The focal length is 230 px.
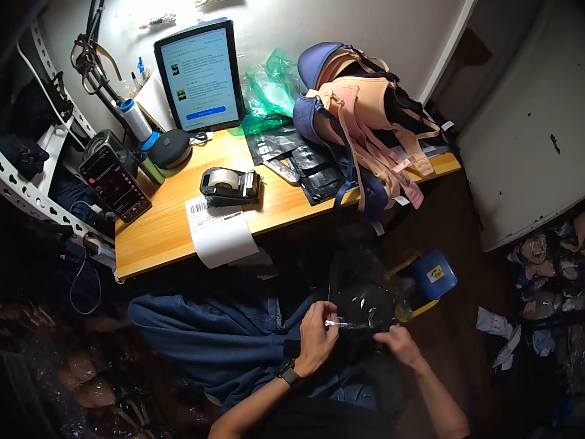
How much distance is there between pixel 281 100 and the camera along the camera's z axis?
0.431m

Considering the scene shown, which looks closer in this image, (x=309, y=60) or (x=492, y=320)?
(x=309, y=60)

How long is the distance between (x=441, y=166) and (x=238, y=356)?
59.8 cm

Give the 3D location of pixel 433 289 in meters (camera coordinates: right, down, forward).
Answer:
(0.438, 0.222, 0.580)

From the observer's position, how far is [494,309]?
851mm

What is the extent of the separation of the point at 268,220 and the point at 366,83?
0.298 m

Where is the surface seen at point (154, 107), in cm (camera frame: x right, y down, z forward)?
(-30.4, -24.0, 37.4)

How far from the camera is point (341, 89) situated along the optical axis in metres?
0.313

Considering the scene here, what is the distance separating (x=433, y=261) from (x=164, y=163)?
766 millimetres

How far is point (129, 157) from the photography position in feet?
1.095

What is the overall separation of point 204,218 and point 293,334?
29.5cm

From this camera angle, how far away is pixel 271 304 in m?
0.436

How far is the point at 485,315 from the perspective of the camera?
2.830 feet

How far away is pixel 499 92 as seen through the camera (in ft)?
2.662

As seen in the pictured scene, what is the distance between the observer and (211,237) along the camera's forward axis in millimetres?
354

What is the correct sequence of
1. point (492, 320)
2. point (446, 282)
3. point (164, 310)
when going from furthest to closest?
point (492, 320), point (446, 282), point (164, 310)

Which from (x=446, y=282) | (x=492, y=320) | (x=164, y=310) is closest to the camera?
(x=164, y=310)

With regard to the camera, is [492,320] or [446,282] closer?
[446,282]

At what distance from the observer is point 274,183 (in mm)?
397

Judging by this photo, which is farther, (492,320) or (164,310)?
(492,320)

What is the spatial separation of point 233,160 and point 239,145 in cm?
5.7

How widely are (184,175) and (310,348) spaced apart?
0.396 meters

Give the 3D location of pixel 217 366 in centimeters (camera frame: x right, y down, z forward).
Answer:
(-16.1, 29.9, 37.2)
